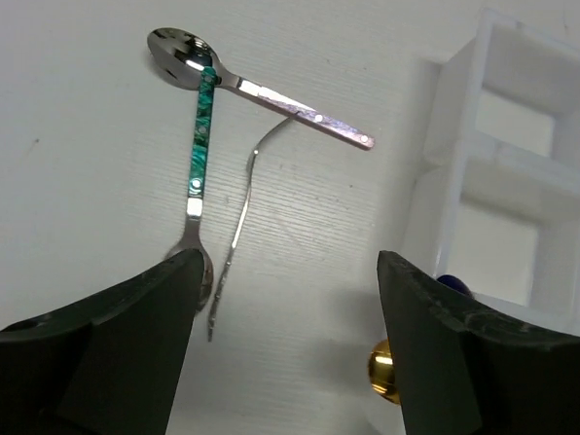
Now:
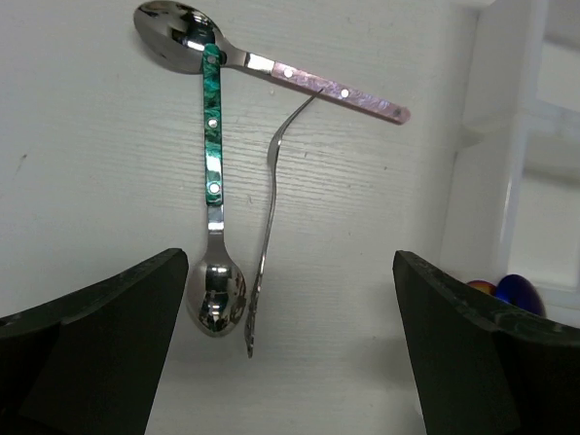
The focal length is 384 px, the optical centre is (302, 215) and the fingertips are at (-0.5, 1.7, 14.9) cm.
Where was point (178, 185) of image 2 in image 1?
[165, 179]
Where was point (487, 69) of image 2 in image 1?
[441, 110]
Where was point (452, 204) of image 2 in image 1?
[409, 224]
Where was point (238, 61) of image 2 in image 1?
[231, 84]
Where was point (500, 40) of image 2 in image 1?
[452, 86]
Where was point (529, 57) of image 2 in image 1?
[469, 96]
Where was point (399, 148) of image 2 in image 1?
[364, 170]
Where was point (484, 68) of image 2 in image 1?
[440, 109]
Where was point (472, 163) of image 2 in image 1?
[426, 187]
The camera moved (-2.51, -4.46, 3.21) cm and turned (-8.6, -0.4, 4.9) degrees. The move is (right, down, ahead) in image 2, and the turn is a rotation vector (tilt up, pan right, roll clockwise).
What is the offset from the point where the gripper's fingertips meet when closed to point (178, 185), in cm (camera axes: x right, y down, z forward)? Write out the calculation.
Same point in image 1: (165, 179)
Lens distortion: small
Corrected for the turn = (165, 179) rotated by (8.6, 0.4, -4.9) degrees = (160, 132)
Parallax in y = 132 - 185 = -53 px
Pixels from centre = 132 - 215 = -83 px
Depth = (focal length · move down - pixels from centre · move ahead) / parallax = (384 · (-4.46) - (-83) · 3.21) / (-53) = (-1712.64 - (-266.43)) / (-53) = -1446.21 / (-53) = 27.3 cm
Right of the camera = (x - centre x) · depth / focal length = (178 - 302) · 27.3 / 384 = -8.8 cm
Down from the camera = (y - centre y) · depth / focal length = (185 - 215) · 27.3 / 384 = -2.1 cm
From the fingertips = (right, down, depth) - fingertips = (-8.8, -2.1, 27.3) - (-0.5, 1.7, 14.9) = (-8.3, -3.8, 12.4) cm
If I closed now, would that point be between the fingertips? no
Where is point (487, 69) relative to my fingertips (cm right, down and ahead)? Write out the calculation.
Same point in image 1: (441, 110)
Lens distortion: small
Corrected for the turn = (441, 110) rotated by (8.6, 0.4, -4.9) degrees = (440, 32)
Parallax in x = 440 - 487 = -47 px
Pixels from centre = 440 - 302 = 138 px
Depth = (focal length · move right - pixels from centre · move ahead) / parallax = (384 · (-2.51) - 138 · 3.21) / (-47) = (-963.84 - 442.98) / (-47) = -1406.82 / (-47) = 29.9 cm
Right of the camera ≈ 14.7 cm
Down from the camera ≈ -11.6 cm
From the fingertips = (right, down, depth) - fingertips = (14.7, -11.6, 29.9) - (-0.5, 1.7, 14.9) = (15.2, -13.3, 15.0) cm
If I closed now, would that point be between the fingertips? no
